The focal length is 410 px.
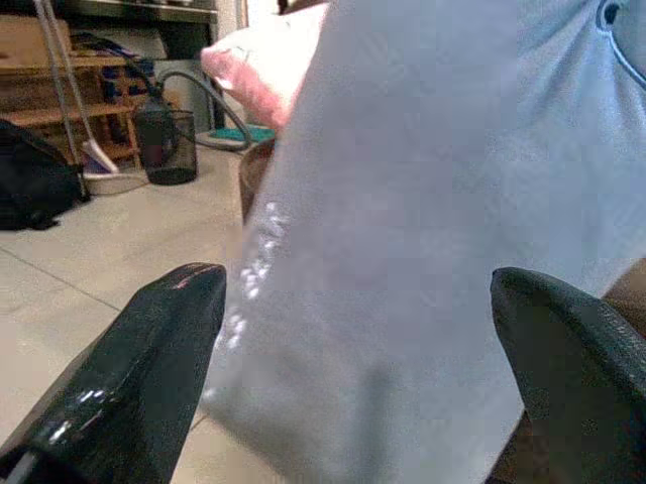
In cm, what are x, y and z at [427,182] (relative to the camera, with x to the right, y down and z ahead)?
(4.9, -2.8, 20.0)

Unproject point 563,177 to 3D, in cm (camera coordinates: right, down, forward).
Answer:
(10.8, -2.9, 18.8)

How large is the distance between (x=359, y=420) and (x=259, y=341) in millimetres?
70

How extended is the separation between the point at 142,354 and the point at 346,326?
6.43 inches

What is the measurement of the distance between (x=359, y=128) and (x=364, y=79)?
0.078 ft

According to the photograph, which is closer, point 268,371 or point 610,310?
point 610,310

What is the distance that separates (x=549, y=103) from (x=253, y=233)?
162 millimetres

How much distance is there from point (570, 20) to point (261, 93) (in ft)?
1.386

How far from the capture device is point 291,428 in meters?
0.235

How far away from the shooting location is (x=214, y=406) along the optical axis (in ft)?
0.823

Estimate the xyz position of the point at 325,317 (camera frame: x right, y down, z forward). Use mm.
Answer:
(0, 41, 223)

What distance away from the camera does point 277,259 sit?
0.231 m

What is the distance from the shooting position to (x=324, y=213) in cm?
21.9

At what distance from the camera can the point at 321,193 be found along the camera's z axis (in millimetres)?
219

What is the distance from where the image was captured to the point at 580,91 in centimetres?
18.3

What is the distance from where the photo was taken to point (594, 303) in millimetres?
76

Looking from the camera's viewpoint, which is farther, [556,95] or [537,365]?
[556,95]

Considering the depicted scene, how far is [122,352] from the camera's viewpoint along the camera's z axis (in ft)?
0.208

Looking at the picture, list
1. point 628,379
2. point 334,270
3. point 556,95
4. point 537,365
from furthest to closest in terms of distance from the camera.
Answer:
point 334,270 > point 556,95 > point 537,365 > point 628,379

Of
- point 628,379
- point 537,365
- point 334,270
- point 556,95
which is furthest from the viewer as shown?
point 334,270

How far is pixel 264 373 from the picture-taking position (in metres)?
0.237

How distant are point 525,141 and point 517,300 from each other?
120mm

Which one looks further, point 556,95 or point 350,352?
point 350,352
